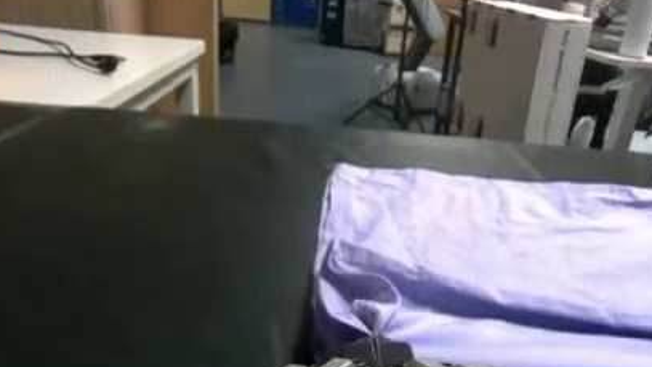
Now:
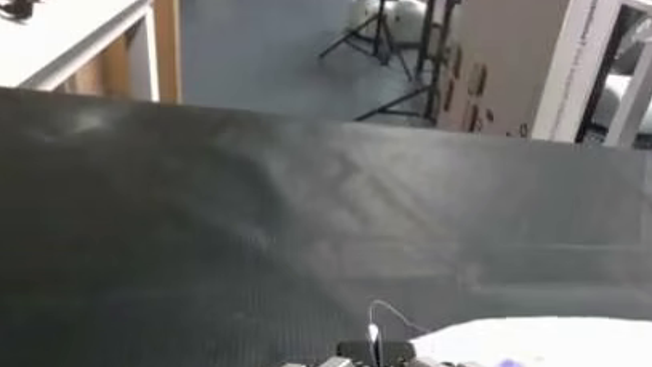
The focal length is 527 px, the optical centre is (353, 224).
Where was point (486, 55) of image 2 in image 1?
[481, 108]
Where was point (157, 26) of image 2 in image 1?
[200, 95]
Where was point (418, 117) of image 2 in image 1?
hidden
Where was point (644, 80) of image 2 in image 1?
[623, 123]
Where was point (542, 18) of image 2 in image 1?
[521, 73]
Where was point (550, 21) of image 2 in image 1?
[526, 74]
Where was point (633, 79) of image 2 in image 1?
[612, 123]
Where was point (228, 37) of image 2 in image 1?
[262, 107]
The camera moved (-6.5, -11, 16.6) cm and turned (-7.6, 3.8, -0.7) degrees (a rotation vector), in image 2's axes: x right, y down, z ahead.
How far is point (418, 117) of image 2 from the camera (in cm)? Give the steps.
Same point in image 1: hidden, so can't triangulate
Depth by eye ≈ 220.9 cm
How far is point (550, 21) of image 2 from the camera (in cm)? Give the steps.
Same point in image 1: (526, 74)
Lens distortion: small
With the camera's turn undone = (526, 74) rotated by (7.6, -3.8, 0.7) degrees = (498, 1)
Parallax in x = 498 - 550 = -52 px
Pixels from centre = 498 - 353 = 145 px
Depth = (focal length · move right - pixels from centre · move ahead) / parallax = (527 · (-6.5) - 145 · 16.6) / (-52) = (-3425.5 - 2407) / (-52) = -5832.5 / (-52) = 112.2 cm
